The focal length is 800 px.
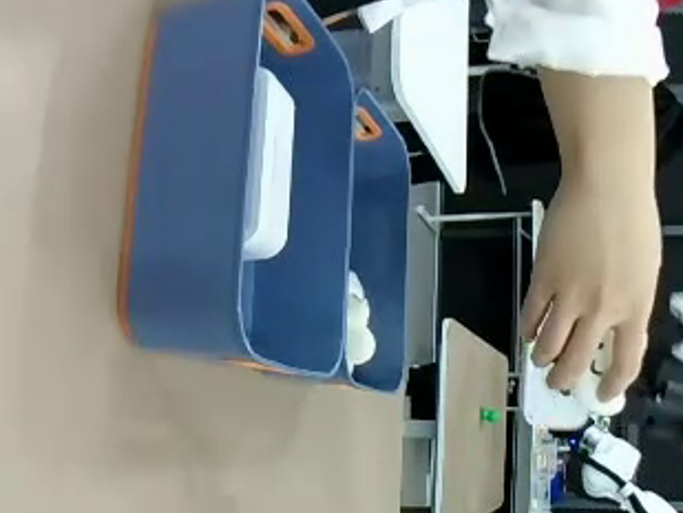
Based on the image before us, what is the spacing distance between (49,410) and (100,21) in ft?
0.84

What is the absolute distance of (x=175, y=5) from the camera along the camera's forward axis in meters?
0.60

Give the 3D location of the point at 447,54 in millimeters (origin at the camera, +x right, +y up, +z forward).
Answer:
(218, 433, 1662)

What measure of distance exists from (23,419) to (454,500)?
1.76 metres

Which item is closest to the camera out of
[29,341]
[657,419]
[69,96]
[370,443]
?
[29,341]

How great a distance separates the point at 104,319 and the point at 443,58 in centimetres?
126.6

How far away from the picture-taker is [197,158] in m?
0.52

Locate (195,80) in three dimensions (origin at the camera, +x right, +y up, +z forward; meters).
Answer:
(-0.100, 0.121, 0.536)

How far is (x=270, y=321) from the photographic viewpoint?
68.1 centimetres

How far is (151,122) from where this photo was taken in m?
0.55

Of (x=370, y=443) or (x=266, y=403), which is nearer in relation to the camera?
(x=266, y=403)

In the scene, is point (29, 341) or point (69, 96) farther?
point (69, 96)

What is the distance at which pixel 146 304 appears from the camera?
51.1 cm

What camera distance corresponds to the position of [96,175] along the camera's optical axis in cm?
50.3

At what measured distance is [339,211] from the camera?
685mm

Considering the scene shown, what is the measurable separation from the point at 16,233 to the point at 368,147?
50.2 cm

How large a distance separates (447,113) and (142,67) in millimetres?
1161

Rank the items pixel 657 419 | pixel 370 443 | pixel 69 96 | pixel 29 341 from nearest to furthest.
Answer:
1. pixel 29 341
2. pixel 69 96
3. pixel 657 419
4. pixel 370 443

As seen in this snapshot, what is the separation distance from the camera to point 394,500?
44.34 inches

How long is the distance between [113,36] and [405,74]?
853mm

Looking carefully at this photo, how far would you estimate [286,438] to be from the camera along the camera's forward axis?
2.536ft

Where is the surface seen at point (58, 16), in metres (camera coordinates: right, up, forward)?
(-0.176, 0.152, 0.466)
